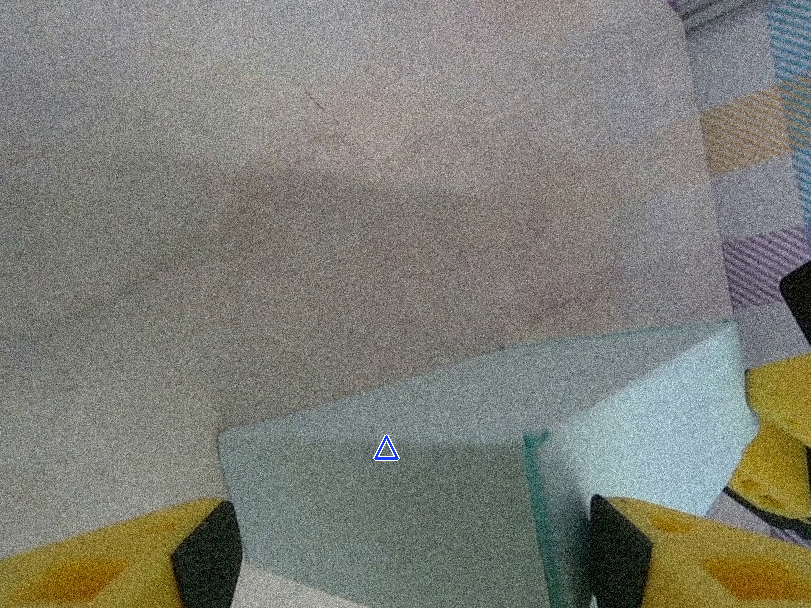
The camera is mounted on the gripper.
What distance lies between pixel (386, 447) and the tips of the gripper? 1.7 cm
